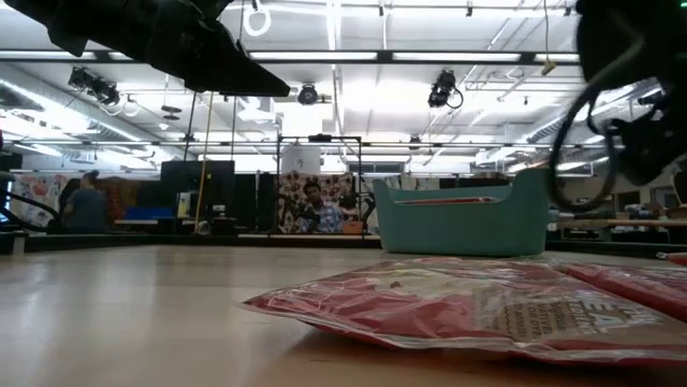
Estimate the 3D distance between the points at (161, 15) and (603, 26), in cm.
31.0
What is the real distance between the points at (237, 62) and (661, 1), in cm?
31.2
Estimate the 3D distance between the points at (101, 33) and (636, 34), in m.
0.421
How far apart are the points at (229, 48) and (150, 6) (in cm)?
7.9
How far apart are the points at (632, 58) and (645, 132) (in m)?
0.063
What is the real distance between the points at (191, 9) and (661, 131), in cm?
35.4
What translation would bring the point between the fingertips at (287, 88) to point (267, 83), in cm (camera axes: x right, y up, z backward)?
-1.5, -0.1, 2.1
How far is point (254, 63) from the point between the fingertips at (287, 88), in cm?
4.1
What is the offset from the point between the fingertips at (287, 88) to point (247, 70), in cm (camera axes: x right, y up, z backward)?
-3.3, 0.9, 2.8
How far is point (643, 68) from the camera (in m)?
0.230
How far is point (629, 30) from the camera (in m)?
0.226
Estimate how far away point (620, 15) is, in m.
0.230
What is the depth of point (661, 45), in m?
0.214
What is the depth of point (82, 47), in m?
0.346
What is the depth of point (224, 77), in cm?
32.2
